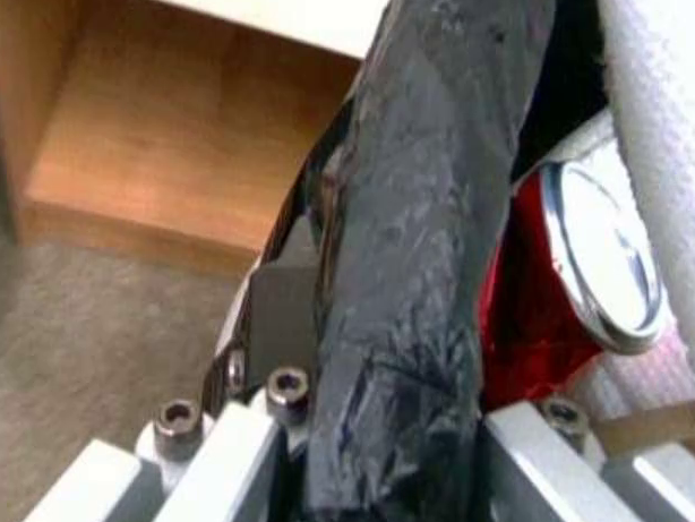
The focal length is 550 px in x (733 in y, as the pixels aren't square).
Relative to the camera, is pixel (667, 493) farther off than pixel (279, 155)? Yes or no?
Answer: no
Tell which is farther away: pixel (691, 507) or pixel (60, 63). Answer in a sentence.
Answer: That's pixel (60, 63).
Estimate how far from the lens pixel (11, 462) is. Tell me briefly.
Answer: 47.4 centimetres.
Is it more than 11 centimetres from the camera to pixel (432, 493)? Yes or no?
Answer: no
Would you say pixel (372, 257) lies more than 20 centimetres from where the camera is? Yes or no?
Answer: no
Between pixel (60, 63) and pixel (279, 155), what's the distance? Answer in a sentence.
Answer: It's about 24.5 centimetres.
